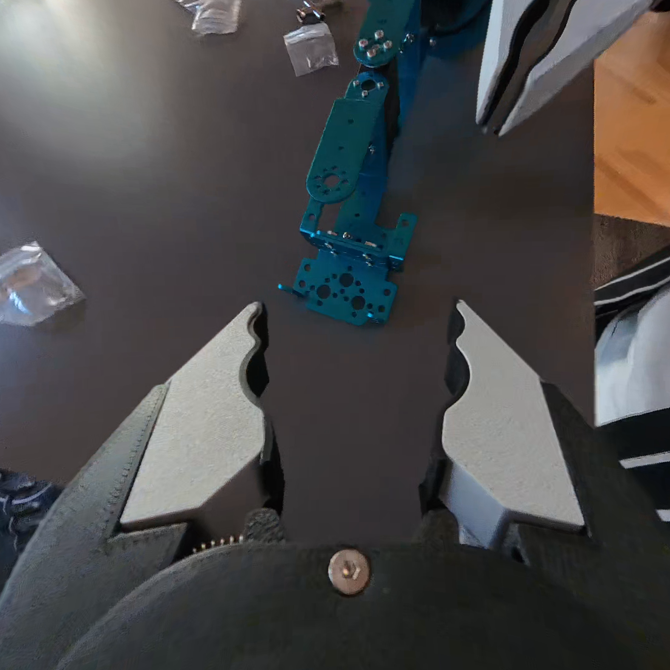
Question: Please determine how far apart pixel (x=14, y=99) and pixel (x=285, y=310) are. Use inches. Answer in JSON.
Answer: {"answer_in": 12.2}

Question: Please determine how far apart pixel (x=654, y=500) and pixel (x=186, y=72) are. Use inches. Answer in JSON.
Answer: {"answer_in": 18.3}

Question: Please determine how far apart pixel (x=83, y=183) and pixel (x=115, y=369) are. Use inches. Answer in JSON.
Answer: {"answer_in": 6.0}

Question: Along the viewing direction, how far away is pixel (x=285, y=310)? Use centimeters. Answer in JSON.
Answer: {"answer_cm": 20.3}

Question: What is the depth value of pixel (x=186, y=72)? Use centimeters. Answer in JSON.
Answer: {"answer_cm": 30.1}

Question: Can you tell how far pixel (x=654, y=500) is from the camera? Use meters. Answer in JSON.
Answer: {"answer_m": 0.191}

